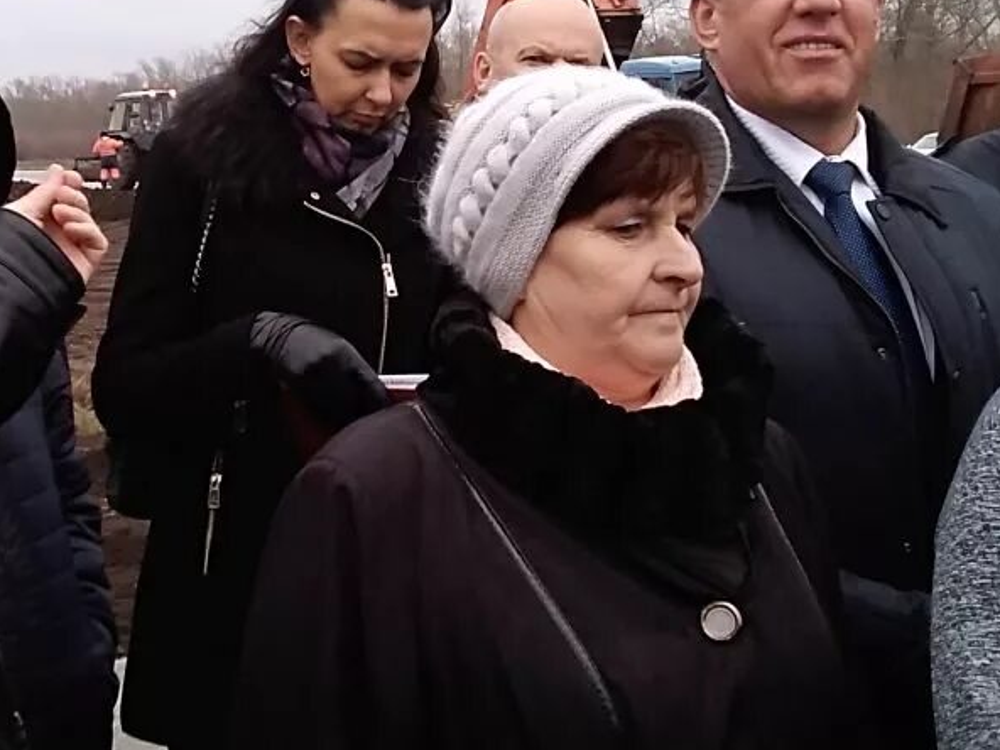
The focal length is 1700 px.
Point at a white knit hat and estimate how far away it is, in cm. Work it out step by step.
Position in the image: (543, 168)
Endpoints: (429, 235), (668, 95)
Apparent size = √((668 − 429)² + (235 − 95)²) = 277 px
Physical size ≈ 21.5 cm
Distance = focal length × physical size / apparent size = 1700 × 21.5 / 277 = 131.9 cm
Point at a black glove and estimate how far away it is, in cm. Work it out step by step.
Position in the image: (320, 369)
Endpoints: (255, 316), (374, 413)
Apparent size = √((374 − 255)² + (413 − 316)²) = 154 px
Physical size ≈ 14.3 cm
Distance = focal length × physical size / apparent size = 1700 × 14.3 / 154 = 157.9 cm
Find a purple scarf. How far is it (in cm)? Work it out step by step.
Position in the image: (342, 146)
Endpoints: (271, 80), (382, 184)
Apparent size = √((382 − 271)² + (184 − 80)²) = 152 px
Physical size ≈ 17.2 cm
Distance = focal length × physical size / apparent size = 1700 × 17.2 / 152 = 192.4 cm
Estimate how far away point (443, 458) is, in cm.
125.8
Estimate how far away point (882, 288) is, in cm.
160.7
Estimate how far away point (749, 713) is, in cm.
120.0
